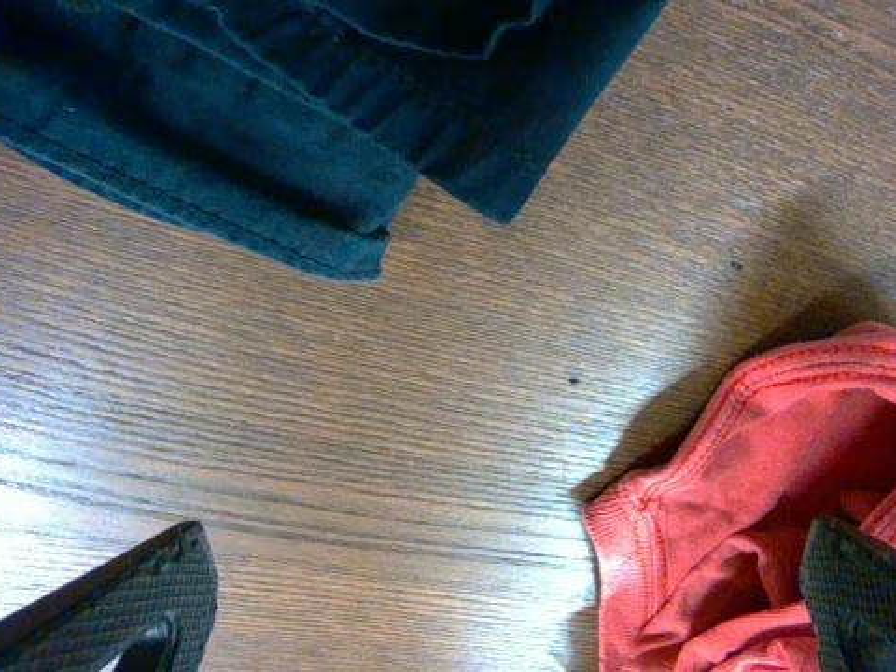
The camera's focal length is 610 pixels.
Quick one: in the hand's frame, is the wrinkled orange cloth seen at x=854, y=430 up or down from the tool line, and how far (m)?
0.028 m down
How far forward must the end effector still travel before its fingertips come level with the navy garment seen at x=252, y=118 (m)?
0.035 m
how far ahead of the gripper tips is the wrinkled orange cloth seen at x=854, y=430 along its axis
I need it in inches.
2.9 in
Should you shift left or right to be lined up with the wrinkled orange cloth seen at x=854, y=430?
right
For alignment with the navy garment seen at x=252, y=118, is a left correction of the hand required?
yes
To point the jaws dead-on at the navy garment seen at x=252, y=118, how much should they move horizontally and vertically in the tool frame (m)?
0.043 m left; 0.061 m up
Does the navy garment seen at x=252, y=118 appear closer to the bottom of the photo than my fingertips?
no
